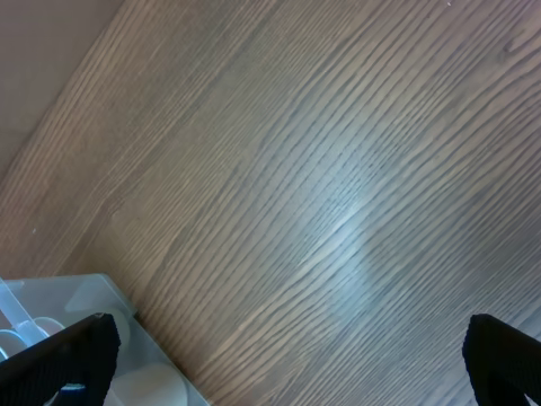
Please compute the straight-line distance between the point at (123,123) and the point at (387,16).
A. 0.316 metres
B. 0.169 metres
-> A
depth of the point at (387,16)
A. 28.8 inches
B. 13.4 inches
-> B
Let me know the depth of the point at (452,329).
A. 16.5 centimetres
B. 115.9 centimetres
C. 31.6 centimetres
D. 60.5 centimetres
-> C
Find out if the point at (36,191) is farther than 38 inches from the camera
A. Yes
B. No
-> B
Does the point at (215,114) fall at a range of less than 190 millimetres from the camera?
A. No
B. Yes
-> A
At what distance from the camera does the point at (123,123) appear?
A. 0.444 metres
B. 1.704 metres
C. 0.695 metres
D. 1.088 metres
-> A
